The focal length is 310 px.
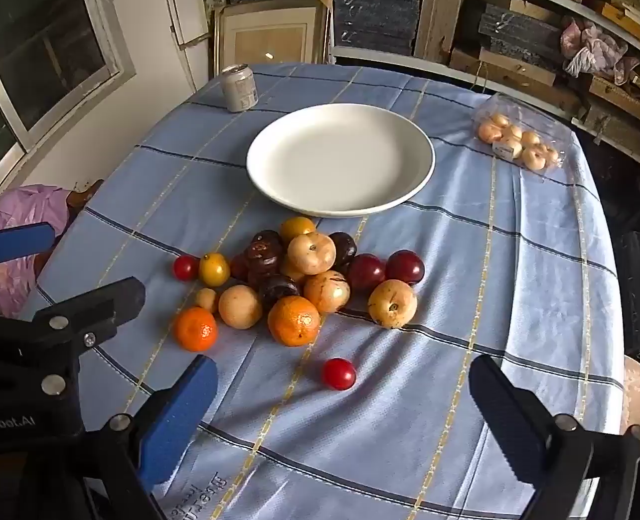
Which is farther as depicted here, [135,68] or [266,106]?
[135,68]

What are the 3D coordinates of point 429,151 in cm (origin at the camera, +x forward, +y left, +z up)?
(38.0, -14.7, 15.0)

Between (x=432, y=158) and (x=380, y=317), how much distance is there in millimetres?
230

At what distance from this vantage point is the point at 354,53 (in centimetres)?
122.6

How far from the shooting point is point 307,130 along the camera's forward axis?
1.517 ft

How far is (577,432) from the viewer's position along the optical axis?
51 millimetres

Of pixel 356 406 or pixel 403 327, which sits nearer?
pixel 356 406

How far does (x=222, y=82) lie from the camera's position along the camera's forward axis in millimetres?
489

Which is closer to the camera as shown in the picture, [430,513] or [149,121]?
[430,513]

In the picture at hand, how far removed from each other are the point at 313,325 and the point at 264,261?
3.07 inches

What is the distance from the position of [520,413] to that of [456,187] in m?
0.376

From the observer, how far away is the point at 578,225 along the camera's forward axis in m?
0.331

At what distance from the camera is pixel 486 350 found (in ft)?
0.869

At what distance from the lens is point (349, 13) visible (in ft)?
3.493

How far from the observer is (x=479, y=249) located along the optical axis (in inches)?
13.00

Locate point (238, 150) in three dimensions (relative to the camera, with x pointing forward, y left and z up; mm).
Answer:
(468, 135, 179)

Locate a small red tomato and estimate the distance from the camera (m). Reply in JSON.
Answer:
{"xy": [338, 374], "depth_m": 0.251}

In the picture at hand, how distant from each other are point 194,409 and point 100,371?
0.309 metres
